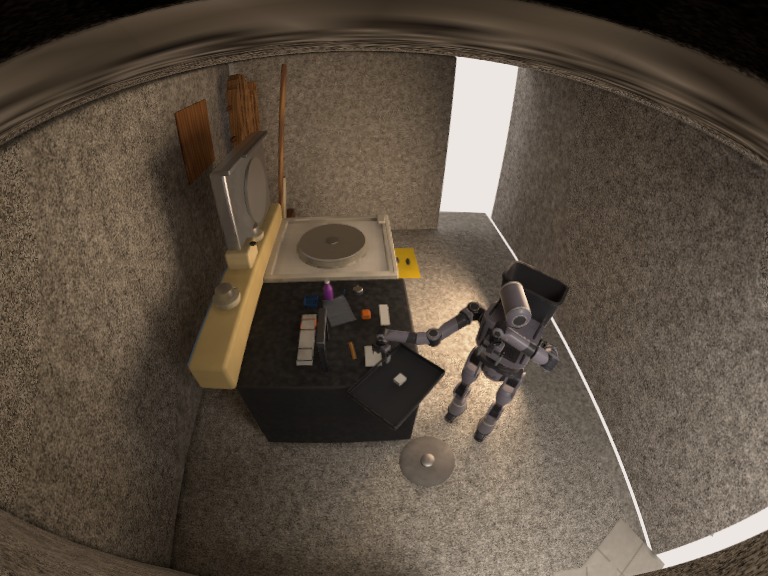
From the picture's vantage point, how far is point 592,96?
240.4 cm

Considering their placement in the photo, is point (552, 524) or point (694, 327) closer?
point (694, 327)

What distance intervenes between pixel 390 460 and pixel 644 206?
9.387 feet

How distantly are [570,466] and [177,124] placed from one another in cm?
433.0

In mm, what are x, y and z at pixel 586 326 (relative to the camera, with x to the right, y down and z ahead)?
(2039, 388, 2913)

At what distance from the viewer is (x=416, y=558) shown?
1755 mm

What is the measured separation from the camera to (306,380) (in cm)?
191.6

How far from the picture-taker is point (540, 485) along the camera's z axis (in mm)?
2132

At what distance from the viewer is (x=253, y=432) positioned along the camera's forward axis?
2452 mm

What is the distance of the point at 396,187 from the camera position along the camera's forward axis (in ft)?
14.582

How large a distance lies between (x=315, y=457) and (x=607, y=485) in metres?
2.488

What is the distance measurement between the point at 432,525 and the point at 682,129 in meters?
3.360

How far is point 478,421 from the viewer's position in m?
2.616

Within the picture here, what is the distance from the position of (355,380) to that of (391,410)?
0.295 meters

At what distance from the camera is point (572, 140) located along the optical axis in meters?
2.882

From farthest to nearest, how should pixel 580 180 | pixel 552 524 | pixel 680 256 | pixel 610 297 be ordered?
pixel 580 180, pixel 610 297, pixel 552 524, pixel 680 256

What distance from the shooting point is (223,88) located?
2958 millimetres

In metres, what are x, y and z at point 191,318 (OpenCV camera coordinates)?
(-1.691, 0.268, 2.584)

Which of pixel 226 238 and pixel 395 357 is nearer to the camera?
pixel 395 357

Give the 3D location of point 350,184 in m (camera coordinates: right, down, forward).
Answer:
(-0.455, -1.405, 4.360)

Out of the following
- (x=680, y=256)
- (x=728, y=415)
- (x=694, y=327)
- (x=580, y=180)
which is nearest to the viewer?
(x=728, y=415)

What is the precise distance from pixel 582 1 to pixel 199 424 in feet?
10.561
